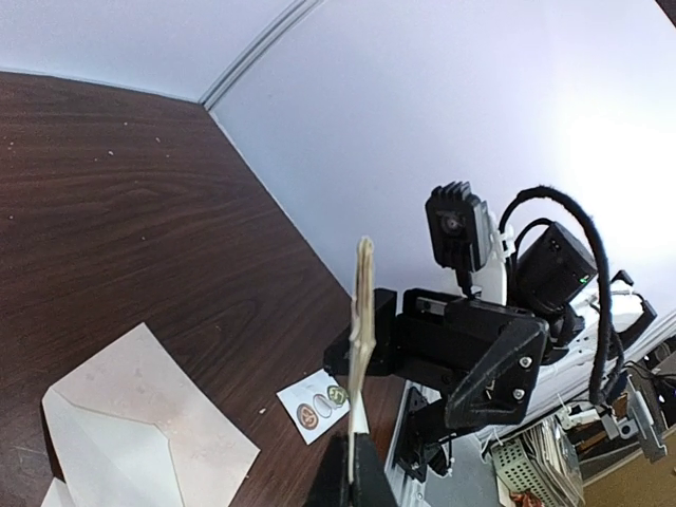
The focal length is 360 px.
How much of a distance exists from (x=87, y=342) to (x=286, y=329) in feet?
0.865

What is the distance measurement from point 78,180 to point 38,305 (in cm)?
16.3

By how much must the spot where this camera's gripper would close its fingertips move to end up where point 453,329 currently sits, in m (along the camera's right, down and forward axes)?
(0.069, -0.010, 0.134)

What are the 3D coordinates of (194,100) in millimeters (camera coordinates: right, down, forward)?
(-337, -361, 680)

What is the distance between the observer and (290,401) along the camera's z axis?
0.374 m

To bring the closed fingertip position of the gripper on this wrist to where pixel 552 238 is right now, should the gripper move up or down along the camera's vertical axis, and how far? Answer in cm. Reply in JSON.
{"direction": "up", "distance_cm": 7.4}

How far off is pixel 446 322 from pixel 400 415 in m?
0.376

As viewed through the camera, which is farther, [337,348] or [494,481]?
[494,481]

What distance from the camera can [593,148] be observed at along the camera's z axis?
549 mm

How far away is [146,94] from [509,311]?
0.629 metres

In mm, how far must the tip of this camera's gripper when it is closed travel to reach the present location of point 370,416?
418

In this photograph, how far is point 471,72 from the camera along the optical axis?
58.1 cm

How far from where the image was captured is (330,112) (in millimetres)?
666

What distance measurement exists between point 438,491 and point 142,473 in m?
0.450

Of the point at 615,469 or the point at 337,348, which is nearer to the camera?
the point at 337,348

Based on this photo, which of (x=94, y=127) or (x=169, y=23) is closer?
(x=94, y=127)

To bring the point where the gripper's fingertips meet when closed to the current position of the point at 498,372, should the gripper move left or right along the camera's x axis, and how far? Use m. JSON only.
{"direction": "right", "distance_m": 0.077}

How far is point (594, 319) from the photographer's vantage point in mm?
330

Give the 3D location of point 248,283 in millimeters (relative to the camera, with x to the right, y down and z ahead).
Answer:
(-129, 25, 451)

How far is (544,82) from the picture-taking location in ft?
1.798

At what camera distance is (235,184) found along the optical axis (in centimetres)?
57.9

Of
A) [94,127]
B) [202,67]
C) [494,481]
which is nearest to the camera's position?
[94,127]

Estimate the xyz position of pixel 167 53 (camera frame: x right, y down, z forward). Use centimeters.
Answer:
(-31.8, -37.3, 49.8)

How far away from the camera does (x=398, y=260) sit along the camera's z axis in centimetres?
69.4

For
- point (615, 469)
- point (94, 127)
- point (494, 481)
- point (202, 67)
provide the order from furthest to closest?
point (615, 469), point (494, 481), point (202, 67), point (94, 127)

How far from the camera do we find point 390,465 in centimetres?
43.2

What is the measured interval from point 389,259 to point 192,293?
16.64 inches
